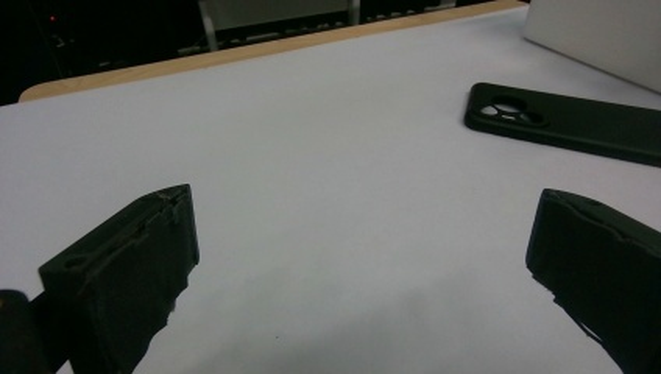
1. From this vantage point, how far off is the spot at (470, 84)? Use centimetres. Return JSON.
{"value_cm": 34.6}
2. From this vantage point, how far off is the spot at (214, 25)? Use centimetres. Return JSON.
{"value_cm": 156.4}
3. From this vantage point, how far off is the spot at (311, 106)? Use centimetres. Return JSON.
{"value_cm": 31.8}
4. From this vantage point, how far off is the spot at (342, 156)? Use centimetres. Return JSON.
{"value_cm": 26.2}
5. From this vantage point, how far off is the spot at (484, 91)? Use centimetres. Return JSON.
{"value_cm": 31.6}
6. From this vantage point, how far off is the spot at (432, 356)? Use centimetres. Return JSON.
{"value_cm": 15.4}
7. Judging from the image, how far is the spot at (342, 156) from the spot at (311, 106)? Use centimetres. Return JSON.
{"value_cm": 8.1}
